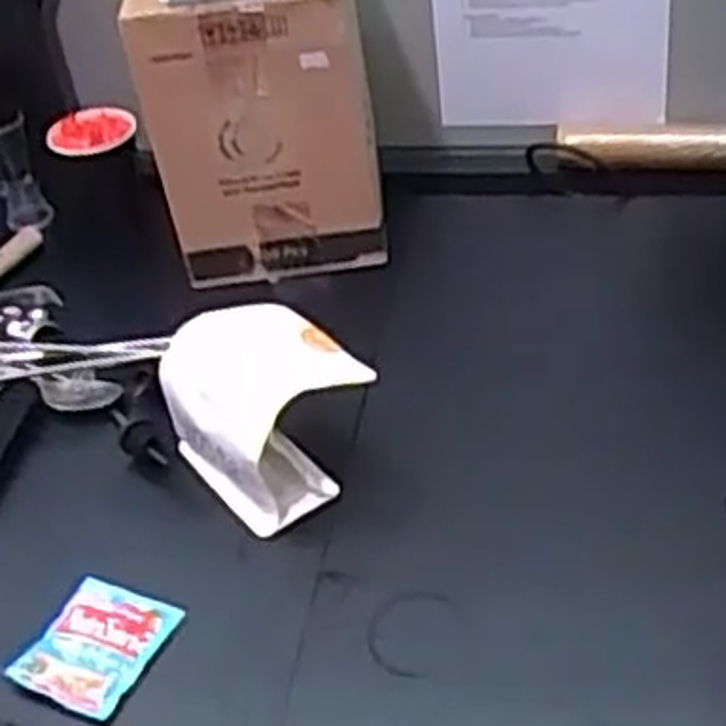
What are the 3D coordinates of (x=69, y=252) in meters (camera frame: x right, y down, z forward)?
(-0.280, -0.106, 1.188)

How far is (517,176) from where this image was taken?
3.830 feet

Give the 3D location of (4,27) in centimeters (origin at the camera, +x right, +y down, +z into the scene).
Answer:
(-31.5, -29.6, 109.3)

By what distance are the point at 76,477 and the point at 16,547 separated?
63 mm

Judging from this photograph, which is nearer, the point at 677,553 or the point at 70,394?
the point at 677,553

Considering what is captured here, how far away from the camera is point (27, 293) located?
1.021m

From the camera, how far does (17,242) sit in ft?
3.654

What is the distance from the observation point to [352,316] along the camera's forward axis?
1033 millimetres

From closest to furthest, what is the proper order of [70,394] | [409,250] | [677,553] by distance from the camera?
[677,553] → [70,394] → [409,250]

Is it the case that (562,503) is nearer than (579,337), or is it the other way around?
(562,503)

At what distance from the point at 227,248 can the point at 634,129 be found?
39.1 cm

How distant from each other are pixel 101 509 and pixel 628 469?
0.367 m

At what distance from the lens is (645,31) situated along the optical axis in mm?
1098

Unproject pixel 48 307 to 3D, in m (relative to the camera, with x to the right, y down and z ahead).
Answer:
(-0.256, -0.046, 1.015)

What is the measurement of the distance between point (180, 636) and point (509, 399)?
0.945 feet

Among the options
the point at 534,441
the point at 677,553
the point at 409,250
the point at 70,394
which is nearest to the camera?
the point at 677,553

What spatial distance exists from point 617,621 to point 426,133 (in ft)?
1.997

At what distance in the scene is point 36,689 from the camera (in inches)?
29.54

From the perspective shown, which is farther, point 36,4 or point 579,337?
point 36,4

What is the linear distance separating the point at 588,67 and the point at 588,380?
14.50 inches

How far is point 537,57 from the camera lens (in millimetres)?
1128

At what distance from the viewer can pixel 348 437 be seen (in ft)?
2.912

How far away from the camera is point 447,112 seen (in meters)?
1.178
